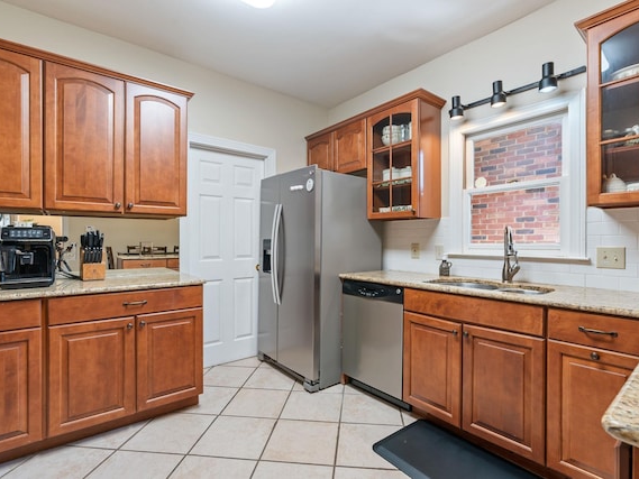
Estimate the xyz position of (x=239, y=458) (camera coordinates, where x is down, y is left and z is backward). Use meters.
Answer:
(1.15, 0.42, -1.79)

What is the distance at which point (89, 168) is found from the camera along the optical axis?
82.9 inches

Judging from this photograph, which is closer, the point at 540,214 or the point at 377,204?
the point at 540,214

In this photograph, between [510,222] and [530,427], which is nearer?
[530,427]

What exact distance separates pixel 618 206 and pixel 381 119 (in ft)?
5.59

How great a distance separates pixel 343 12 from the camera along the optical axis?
2259mm

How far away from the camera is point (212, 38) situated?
2585mm

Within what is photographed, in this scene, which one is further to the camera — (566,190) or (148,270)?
(148,270)

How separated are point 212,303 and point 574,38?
3288mm

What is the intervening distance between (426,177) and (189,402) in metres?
2.35

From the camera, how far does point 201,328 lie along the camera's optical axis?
7.51ft

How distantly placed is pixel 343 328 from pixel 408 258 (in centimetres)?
84

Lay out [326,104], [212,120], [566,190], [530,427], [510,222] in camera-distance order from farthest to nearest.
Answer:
1. [326,104]
2. [212,120]
3. [510,222]
4. [566,190]
5. [530,427]

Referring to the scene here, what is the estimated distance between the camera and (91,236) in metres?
2.23

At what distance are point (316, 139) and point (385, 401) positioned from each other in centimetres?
251

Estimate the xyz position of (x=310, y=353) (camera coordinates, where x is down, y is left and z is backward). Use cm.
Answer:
(88, 7, -261)

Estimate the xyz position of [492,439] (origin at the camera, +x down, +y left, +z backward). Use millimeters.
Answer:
(1049, -909, -1761)

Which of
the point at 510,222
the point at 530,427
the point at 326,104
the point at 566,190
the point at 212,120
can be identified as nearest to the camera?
the point at 530,427

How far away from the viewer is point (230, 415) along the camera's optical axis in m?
2.22

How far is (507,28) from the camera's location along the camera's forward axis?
2.36 m

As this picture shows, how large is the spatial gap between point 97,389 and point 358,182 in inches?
88.7

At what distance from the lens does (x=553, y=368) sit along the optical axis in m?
1.55

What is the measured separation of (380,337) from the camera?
240 cm
